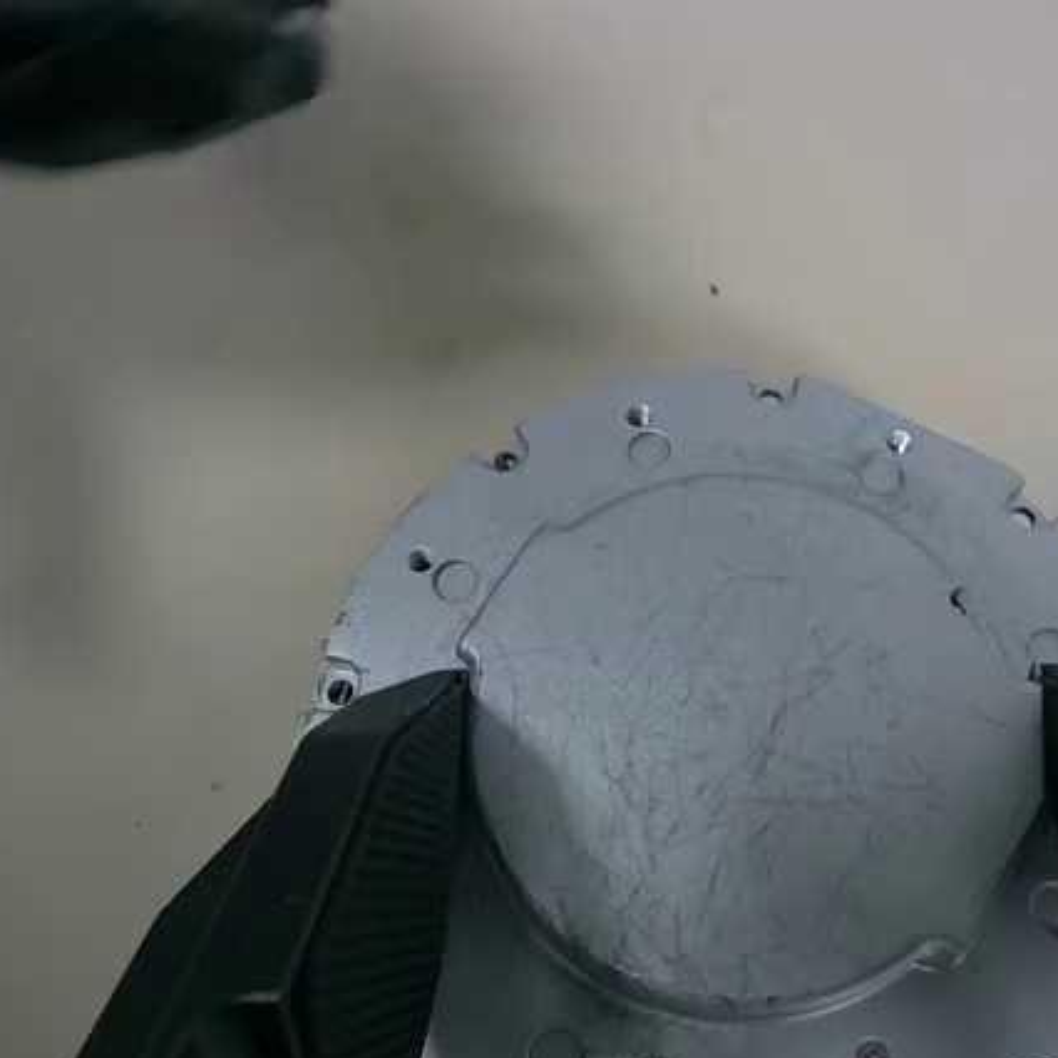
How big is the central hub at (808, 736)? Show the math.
Actual span ≈ 5.5 cm
Edges: (477, 774), (1037, 710)
Span in pixels = √((1037 - 477)² + (774 - 710)²) = 564 px
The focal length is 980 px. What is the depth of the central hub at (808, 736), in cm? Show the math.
Distance = focal length × actual span / span in pixels = 980 × 5.5 / 564 = 9.6 cm
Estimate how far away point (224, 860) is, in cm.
6.5
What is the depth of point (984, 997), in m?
0.09
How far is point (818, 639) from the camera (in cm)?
9.7
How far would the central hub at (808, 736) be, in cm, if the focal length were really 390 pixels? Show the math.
Distance = focal length × actual span / span in pixels = 390 × 5.5 / 564 = 3.8 cm
